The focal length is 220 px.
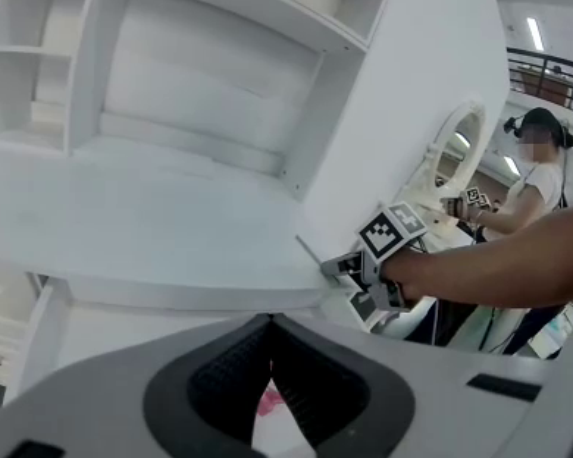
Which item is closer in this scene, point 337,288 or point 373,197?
point 337,288

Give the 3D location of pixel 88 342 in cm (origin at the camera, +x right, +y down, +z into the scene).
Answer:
(-29.9, 18.7, 25.3)

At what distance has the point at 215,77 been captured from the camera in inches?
23.95

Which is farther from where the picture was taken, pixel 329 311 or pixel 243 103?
pixel 243 103

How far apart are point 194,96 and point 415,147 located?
1177 millimetres

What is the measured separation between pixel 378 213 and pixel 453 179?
1.671 metres

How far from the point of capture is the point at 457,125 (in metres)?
1.142

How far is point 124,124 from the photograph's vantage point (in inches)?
22.31

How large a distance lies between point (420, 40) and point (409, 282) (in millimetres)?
1162

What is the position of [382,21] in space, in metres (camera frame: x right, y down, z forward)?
(0.294, -0.589, 0.460)

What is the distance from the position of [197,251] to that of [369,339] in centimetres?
33.0

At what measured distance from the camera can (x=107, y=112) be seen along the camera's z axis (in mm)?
534

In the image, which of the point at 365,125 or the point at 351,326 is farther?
the point at 365,125

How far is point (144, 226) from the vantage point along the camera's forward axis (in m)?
0.344

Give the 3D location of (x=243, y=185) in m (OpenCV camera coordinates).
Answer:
(-0.134, -0.134, 0.666)

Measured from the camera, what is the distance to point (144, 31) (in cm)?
44.2

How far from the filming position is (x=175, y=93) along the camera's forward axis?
1.944 feet

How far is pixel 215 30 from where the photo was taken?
51.8cm

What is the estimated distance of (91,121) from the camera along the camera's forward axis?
1.530ft

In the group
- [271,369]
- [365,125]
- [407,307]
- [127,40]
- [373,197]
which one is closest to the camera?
[271,369]

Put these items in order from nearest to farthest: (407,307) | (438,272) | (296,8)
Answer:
(438,272), (407,307), (296,8)

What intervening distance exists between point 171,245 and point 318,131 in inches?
22.95

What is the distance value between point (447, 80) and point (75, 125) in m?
1.664
